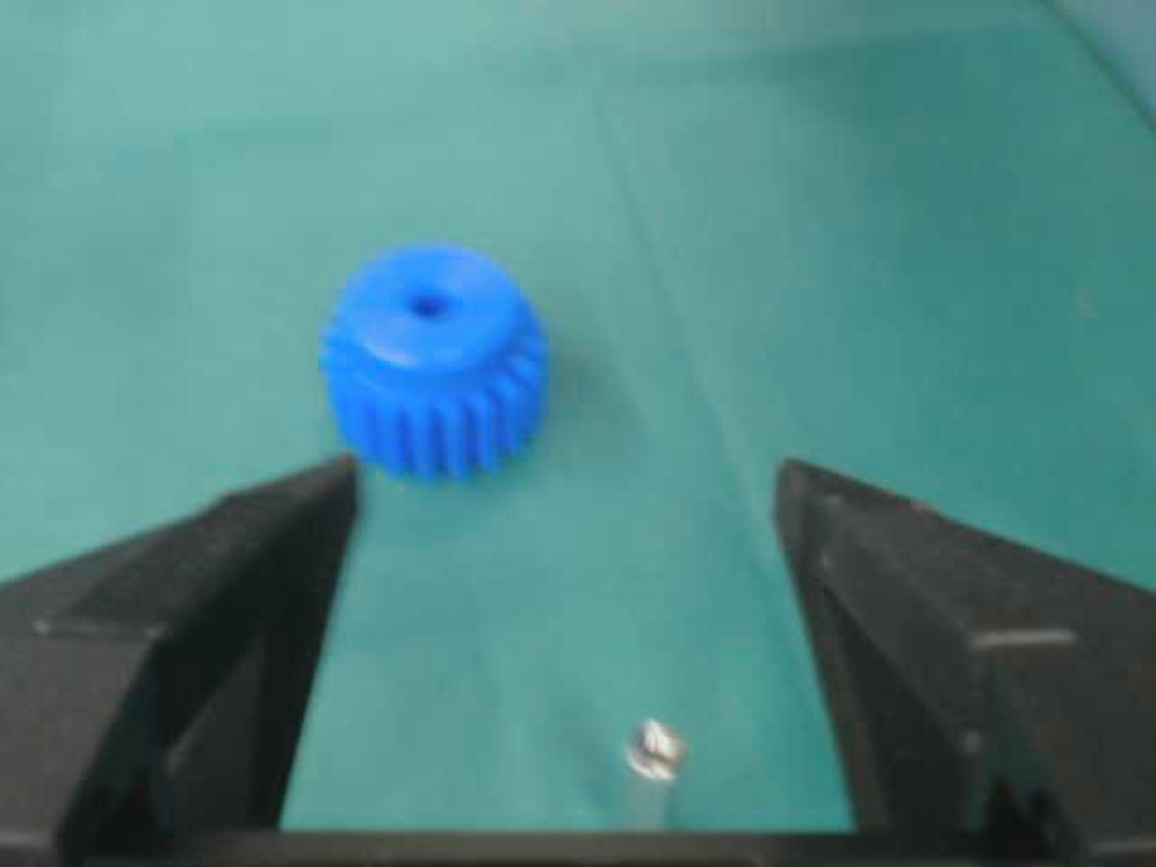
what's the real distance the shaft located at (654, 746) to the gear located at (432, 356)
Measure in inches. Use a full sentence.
The estimated distance from the gear located at (432, 356) to the shaft located at (654, 746) is 4.9 inches.
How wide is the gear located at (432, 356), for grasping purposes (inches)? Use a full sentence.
A gripper closing on the gear located at (432, 356) needs an opening of about 2.6 inches.
